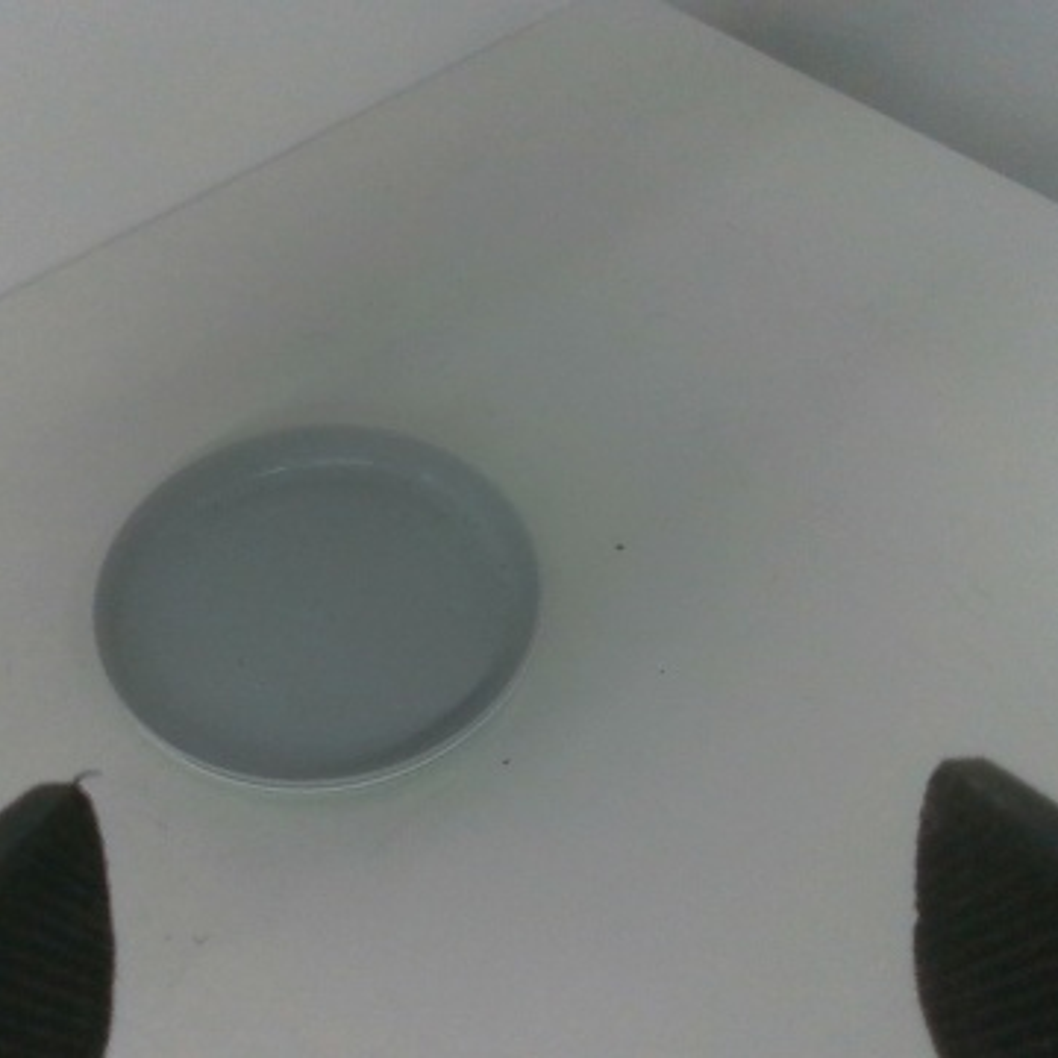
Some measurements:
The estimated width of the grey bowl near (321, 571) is 19.1 cm.
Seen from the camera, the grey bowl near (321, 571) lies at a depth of 60.4 cm.
